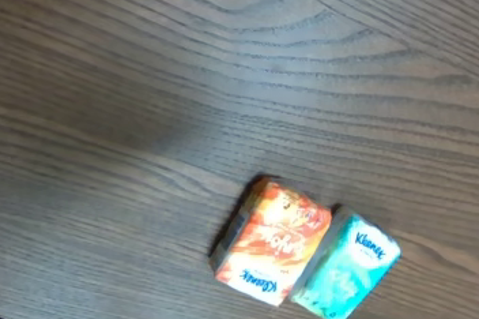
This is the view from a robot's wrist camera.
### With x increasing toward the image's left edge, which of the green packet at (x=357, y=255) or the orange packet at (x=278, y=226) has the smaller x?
The green packet.

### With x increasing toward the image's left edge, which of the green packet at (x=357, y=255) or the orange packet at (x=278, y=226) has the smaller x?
The green packet.

